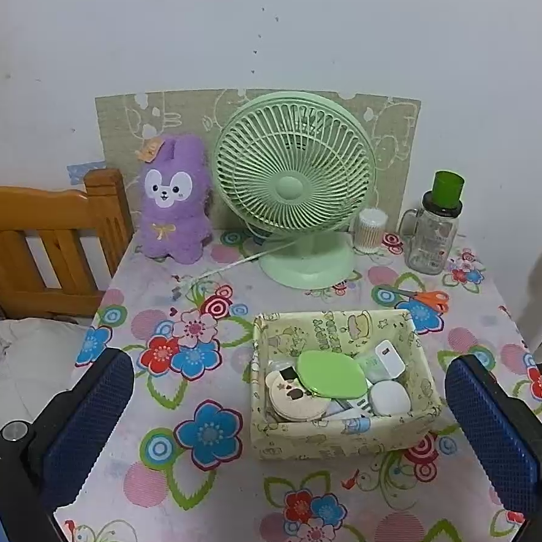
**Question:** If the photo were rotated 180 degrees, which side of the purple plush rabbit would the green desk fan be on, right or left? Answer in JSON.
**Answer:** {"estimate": "left"}

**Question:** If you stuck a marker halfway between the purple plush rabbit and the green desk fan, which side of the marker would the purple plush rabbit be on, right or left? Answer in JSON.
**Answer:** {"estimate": "left"}

